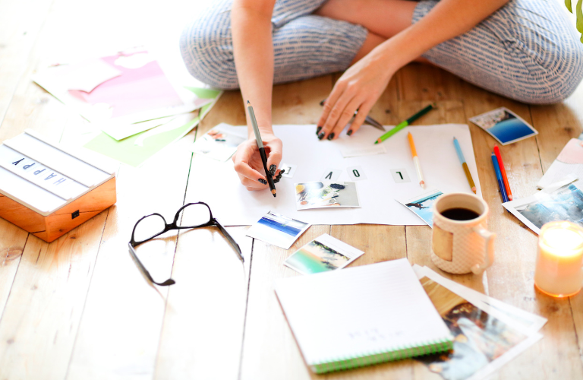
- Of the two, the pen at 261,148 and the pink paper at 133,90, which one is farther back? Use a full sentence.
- Ranking the pen at 261,148 and the pink paper at 133,90 by depth, the farther comes out as the pink paper.
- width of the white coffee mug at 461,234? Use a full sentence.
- The real width of the white coffee mug at 461,234 is roughly 3.5 inches.
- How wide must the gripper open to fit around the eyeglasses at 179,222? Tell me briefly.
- The true width of the eyeglasses at 179,222 is 4.6 inches.
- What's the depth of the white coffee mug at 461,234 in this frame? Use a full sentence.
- Seen from the camera, the white coffee mug at 461,234 lies at a depth of 33.2 inches.
